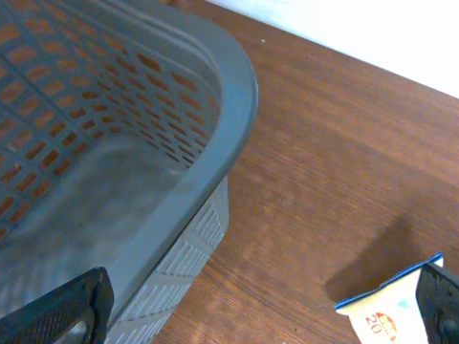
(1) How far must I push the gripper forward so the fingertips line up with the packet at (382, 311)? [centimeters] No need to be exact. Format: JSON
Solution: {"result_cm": 18}
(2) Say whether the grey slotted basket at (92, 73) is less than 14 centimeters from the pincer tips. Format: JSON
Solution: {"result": false}
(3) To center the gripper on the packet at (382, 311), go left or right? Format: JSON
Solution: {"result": "right"}
